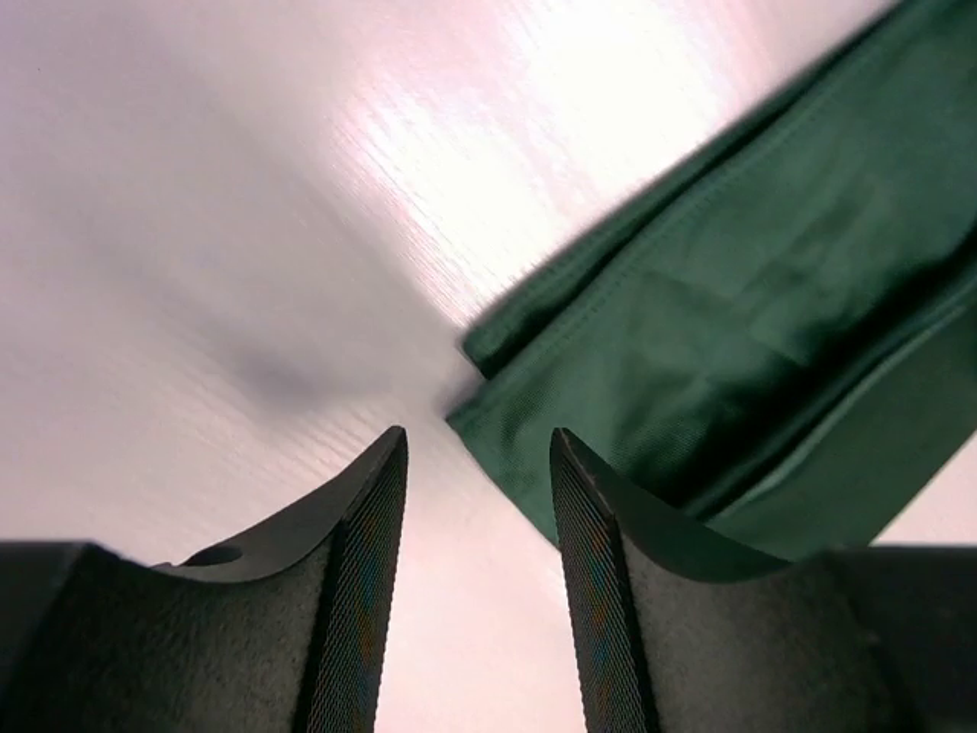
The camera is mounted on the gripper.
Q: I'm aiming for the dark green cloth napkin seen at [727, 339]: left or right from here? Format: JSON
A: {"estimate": "right"}
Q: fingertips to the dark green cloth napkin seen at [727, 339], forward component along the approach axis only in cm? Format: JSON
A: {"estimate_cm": 4.6}
